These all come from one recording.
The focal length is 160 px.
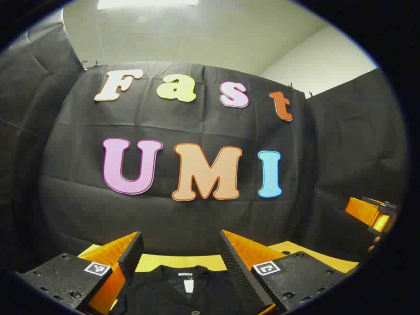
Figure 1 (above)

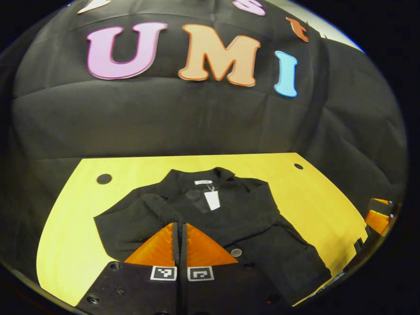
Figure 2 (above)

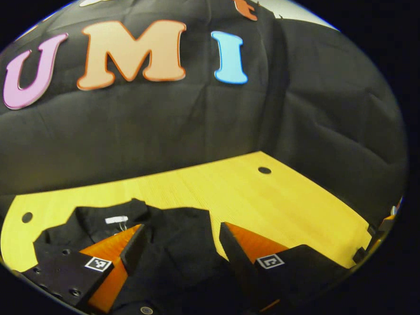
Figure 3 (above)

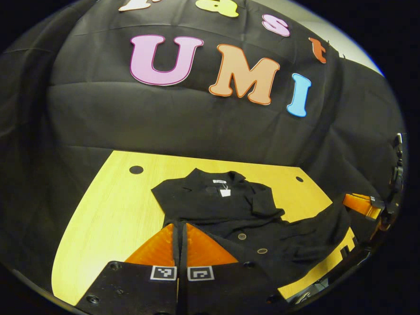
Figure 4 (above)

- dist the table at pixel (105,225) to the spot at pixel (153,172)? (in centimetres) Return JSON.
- {"result_cm": 28.2}
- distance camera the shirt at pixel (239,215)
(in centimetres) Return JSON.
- {"result_cm": 37.7}
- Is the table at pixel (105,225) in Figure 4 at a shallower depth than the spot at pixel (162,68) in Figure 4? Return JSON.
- {"result": true}
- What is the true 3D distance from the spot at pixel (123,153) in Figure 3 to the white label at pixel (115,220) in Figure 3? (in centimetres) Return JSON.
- {"result_cm": 25.8}
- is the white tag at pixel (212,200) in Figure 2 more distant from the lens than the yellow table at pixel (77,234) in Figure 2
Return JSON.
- {"result": true}
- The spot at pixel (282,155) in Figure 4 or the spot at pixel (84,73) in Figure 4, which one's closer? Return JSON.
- {"result": "spot at pixel (84,73) in Figure 4"}
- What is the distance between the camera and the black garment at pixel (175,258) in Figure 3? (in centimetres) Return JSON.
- {"result_cm": 19.5}
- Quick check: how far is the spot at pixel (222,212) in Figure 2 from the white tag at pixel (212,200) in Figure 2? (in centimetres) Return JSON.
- {"result_cm": 5.2}
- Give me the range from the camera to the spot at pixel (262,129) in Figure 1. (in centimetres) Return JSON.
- {"result_cm": 79.2}
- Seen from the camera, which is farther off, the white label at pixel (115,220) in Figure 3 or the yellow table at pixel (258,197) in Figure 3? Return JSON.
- {"result": "yellow table"}
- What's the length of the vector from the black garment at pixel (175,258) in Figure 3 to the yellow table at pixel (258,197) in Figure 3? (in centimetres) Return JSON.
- {"result_cm": 28.7}
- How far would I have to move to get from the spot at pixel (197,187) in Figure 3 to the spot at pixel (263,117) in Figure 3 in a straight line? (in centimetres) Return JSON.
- {"result_cm": 47.6}
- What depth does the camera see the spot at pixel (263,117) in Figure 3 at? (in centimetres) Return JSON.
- {"result_cm": 64.7}
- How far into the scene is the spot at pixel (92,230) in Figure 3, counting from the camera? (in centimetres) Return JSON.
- {"result_cm": 20.8}
